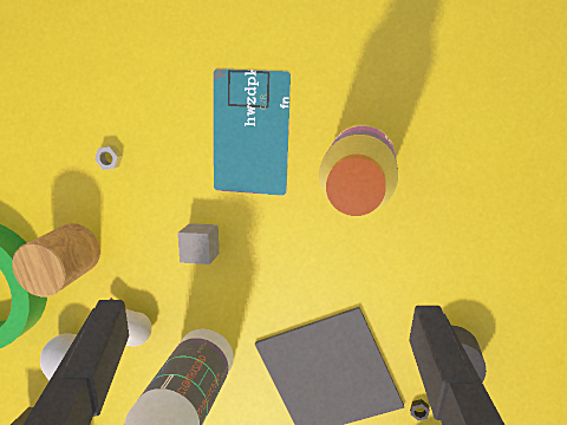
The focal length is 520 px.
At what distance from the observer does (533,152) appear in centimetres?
33.6

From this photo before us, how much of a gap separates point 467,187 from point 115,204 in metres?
0.258

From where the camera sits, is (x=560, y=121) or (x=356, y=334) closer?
(x=560, y=121)

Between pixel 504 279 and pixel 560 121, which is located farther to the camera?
pixel 504 279

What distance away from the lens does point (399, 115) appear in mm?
345

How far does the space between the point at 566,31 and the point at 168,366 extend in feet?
1.104

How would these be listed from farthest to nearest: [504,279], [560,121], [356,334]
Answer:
[356,334]
[504,279]
[560,121]

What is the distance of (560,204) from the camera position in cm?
34.2

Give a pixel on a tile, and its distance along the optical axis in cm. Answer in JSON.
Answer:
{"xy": [330, 371], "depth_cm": 40.0}

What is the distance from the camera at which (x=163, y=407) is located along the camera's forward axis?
320 millimetres

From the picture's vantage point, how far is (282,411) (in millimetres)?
421

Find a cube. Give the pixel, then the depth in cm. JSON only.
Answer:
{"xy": [199, 243], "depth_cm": 37.0}

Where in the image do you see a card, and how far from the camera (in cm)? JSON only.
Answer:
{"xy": [251, 130], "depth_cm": 36.5}

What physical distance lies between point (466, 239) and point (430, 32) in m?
0.139

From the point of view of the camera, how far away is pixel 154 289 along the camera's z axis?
0.413 meters

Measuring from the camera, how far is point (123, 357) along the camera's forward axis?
43.5 centimetres

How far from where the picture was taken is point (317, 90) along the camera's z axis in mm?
350

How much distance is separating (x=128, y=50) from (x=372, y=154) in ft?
0.655

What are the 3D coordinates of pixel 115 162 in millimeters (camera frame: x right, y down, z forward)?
(-123, -37, 381)

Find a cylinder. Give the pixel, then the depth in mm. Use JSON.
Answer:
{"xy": [56, 259], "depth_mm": 363}

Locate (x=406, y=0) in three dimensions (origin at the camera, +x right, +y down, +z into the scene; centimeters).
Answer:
(7.7, -13.3, 32.6)

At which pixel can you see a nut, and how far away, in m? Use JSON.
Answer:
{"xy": [103, 159], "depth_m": 0.387}

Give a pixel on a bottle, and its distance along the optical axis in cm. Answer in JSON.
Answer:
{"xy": [359, 170], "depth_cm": 25.9}
